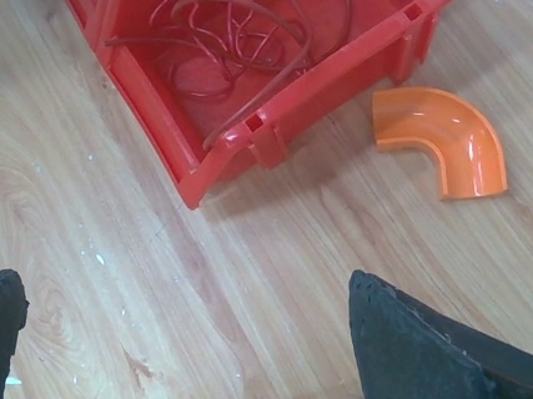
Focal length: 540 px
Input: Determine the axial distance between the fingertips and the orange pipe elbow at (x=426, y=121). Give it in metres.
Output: 0.15 m
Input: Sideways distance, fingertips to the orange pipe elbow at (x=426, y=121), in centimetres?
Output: right by 13 cm
